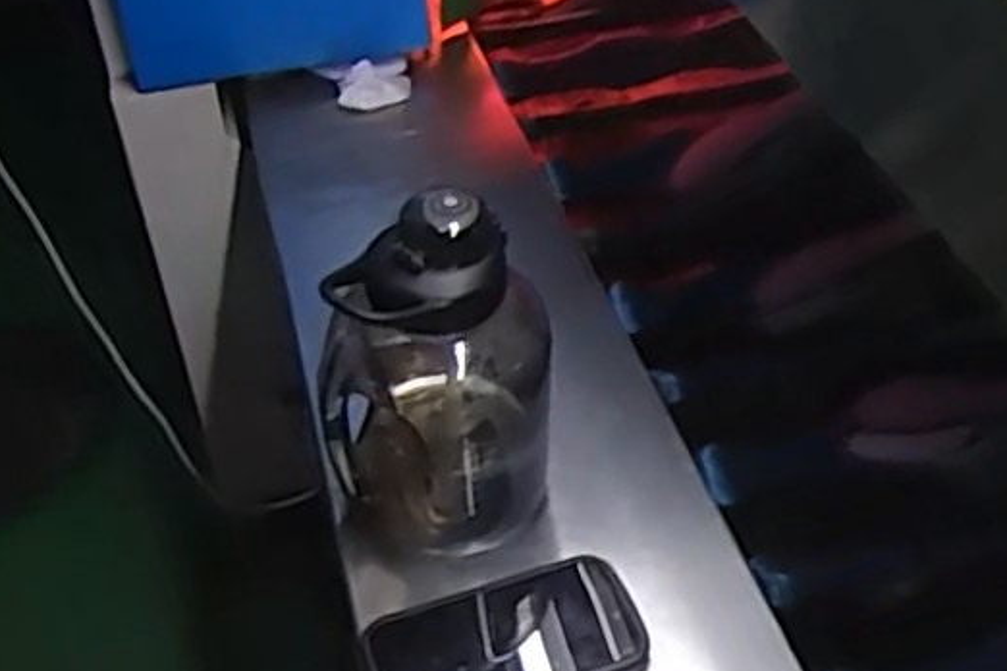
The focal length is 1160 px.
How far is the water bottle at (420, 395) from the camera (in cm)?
68.0
